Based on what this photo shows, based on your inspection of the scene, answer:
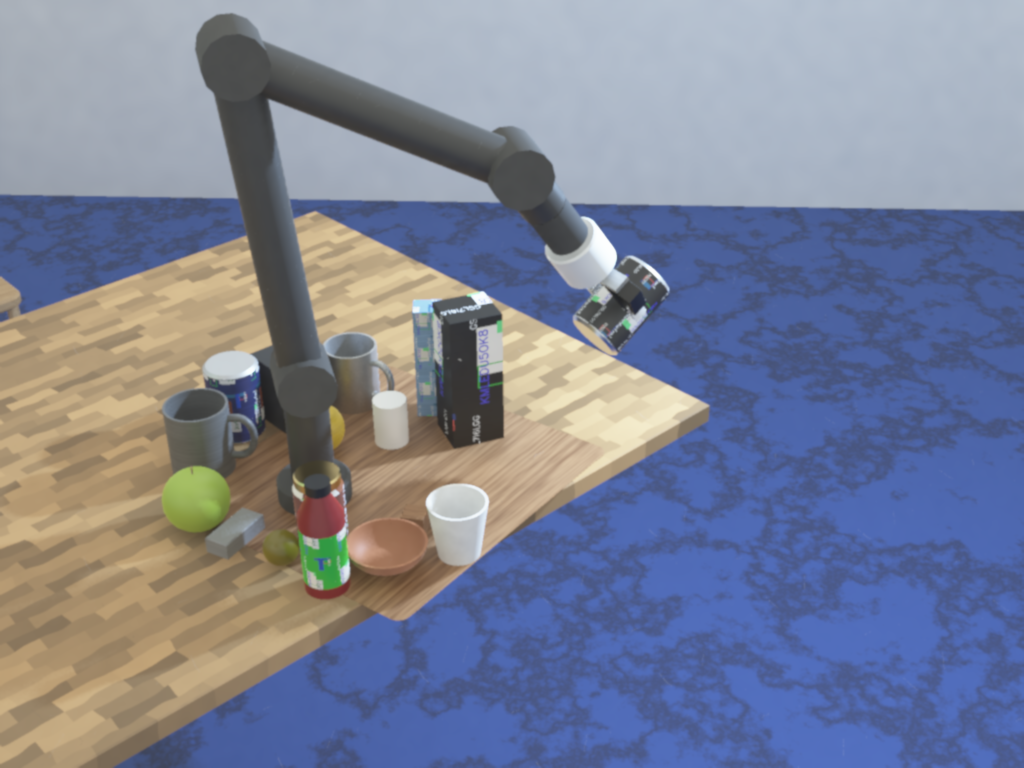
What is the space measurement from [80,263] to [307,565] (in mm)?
3172

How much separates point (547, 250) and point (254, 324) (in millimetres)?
684

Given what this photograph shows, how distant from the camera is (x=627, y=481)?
11.107ft

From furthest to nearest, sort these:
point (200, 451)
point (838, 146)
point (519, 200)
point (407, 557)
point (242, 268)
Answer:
point (838, 146) → point (242, 268) → point (200, 451) → point (407, 557) → point (519, 200)

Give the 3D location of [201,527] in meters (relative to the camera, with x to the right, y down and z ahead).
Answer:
(-0.381, 0.176, 1.683)

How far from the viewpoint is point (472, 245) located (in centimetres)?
455.1

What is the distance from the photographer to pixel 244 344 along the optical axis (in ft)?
6.949

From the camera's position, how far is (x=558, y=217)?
159.5 centimetres

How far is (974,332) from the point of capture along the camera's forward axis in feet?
13.161

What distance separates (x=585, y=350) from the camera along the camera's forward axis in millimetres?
2091

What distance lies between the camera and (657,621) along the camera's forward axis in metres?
2.941

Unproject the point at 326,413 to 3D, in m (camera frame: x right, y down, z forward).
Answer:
(-0.229, 0.036, 1.693)

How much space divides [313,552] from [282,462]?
0.302 metres

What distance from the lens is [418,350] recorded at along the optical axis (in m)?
1.879

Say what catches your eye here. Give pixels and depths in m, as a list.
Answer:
- cylinder (390, 420): 1.839 m
- bowl (386, 546): 1.675 m

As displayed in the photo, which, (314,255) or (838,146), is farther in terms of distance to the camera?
(838,146)

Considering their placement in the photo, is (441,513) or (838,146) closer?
(441,513)

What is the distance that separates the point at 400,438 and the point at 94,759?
0.621 metres
